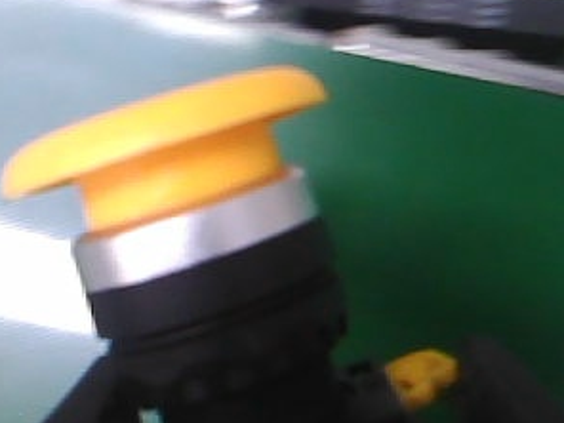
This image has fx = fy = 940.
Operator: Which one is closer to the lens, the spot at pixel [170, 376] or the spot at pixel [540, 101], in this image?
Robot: spot at pixel [170, 376]
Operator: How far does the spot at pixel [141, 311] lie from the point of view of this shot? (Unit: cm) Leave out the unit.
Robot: 9.7
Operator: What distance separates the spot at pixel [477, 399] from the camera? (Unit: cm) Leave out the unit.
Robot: 11.2
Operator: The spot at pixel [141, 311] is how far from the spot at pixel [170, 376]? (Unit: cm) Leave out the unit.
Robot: 0.7
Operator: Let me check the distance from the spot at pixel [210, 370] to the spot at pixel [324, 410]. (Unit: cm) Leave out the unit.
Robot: 1.4
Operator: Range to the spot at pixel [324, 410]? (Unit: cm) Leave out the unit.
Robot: 10.1
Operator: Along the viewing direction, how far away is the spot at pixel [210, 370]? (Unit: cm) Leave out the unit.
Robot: 9.6
